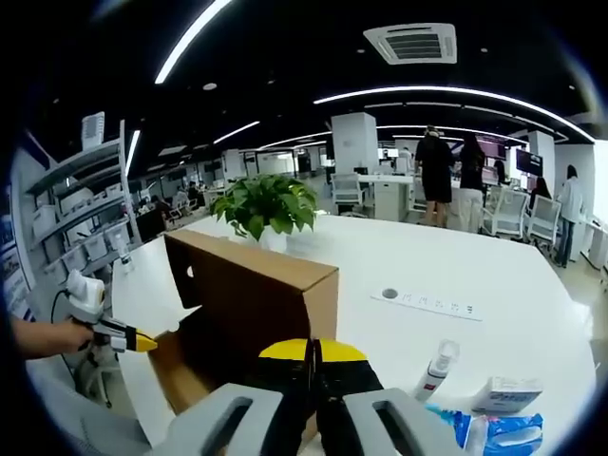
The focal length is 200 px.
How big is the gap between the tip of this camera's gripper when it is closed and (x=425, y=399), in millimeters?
239

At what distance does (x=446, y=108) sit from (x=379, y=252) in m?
5.917

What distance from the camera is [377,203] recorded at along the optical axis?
302.4cm

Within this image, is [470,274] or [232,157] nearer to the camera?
[470,274]

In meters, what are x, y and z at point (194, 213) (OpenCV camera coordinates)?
(-3.246, -0.846, 4.752)

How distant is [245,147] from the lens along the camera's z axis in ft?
18.309

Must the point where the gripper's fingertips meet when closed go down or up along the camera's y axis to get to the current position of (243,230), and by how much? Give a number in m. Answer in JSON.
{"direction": "up", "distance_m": 0.102}

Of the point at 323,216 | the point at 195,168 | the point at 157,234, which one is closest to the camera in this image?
the point at 323,216

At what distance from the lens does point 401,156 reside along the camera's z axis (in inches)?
189.98

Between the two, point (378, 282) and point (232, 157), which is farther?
point (232, 157)

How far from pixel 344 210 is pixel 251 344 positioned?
3.427 metres

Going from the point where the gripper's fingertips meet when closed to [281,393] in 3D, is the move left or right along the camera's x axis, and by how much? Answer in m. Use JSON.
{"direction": "left", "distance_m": 0.022}

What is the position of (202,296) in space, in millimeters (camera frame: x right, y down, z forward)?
(-195, 93, 308)

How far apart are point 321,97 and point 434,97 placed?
277.2 cm

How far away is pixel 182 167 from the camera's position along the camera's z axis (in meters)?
5.134

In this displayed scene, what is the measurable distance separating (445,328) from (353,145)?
17.930 ft

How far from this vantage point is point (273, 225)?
0.606m

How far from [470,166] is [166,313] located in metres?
2.949

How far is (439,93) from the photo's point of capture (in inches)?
115.19

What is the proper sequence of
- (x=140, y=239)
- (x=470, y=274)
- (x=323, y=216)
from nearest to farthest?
(x=470, y=274) < (x=323, y=216) < (x=140, y=239)

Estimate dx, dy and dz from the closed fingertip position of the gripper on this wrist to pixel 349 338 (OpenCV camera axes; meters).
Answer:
(0.059, 0.130, 0.230)

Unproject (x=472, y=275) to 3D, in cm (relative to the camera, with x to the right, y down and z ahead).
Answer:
(48.8, 9.4, 46.7)

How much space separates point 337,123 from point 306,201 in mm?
5365

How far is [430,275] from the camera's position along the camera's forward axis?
0.508m

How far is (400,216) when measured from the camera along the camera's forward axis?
296.7 centimetres

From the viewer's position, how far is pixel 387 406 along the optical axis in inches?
1.88

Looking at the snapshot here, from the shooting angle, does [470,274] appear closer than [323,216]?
Yes
